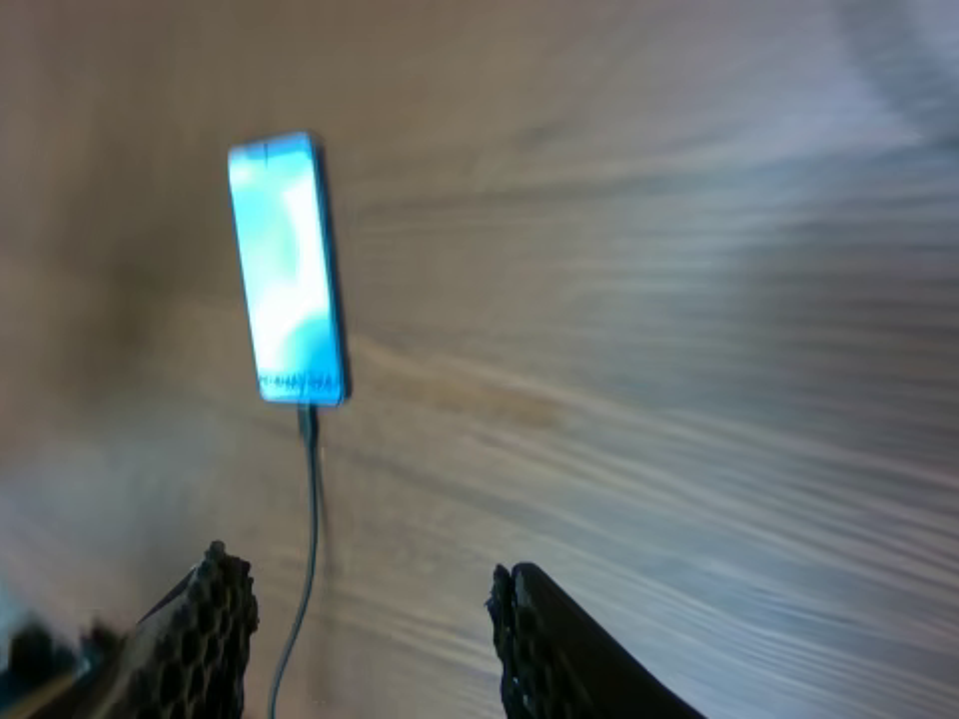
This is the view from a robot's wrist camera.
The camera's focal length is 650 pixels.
Centering the claw on the phone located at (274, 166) means moving it 6.8 centimeters left and 1.4 centimeters up.
Along the gripper's pointing direction, the phone lies ahead of the fingertips by 32.3 centimeters.
